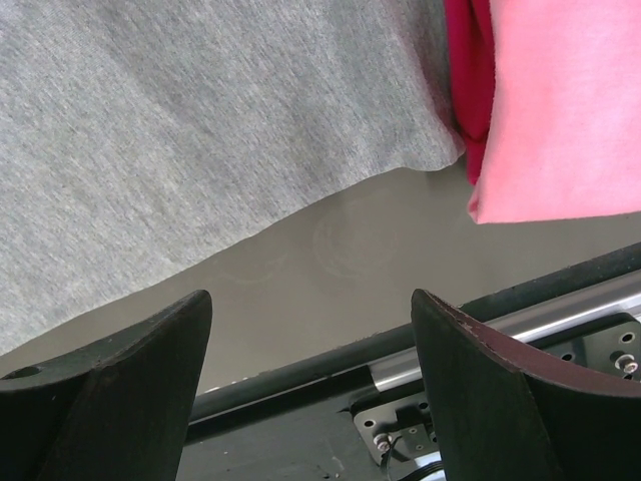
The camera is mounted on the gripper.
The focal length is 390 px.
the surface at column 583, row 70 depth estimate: 12.7 cm
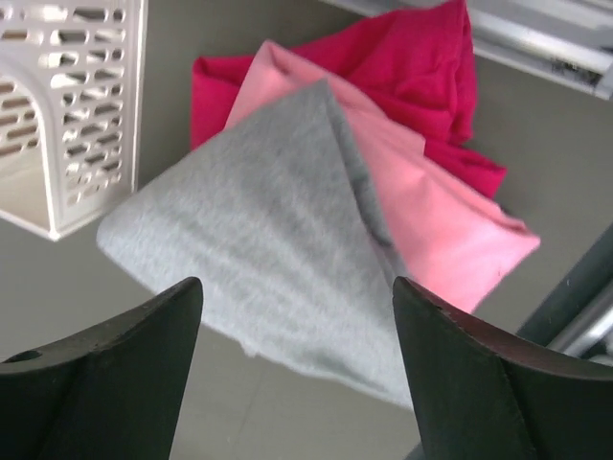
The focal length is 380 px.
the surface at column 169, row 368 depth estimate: 11.0 cm
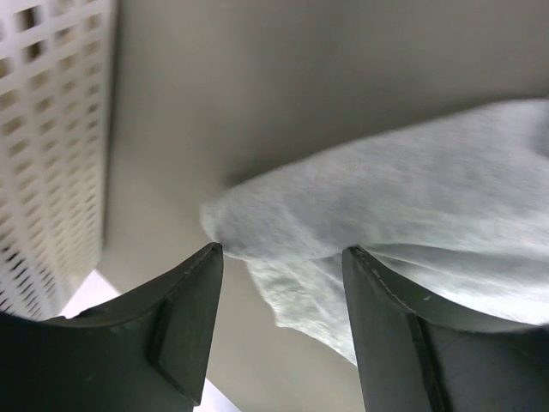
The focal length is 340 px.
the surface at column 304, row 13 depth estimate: 10.2 cm
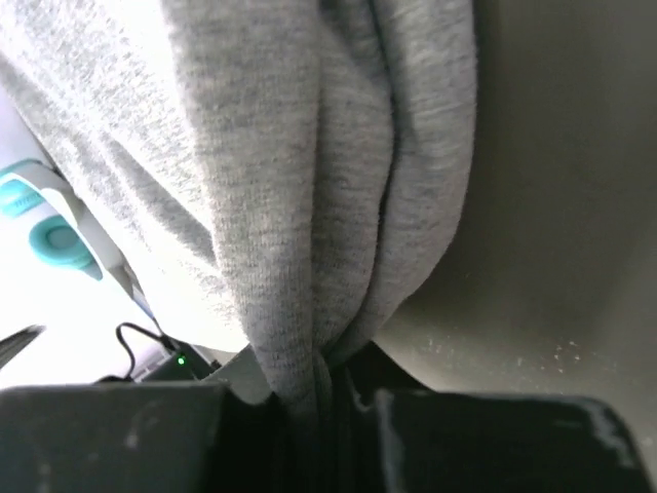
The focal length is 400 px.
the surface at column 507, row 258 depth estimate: 8.3 cm
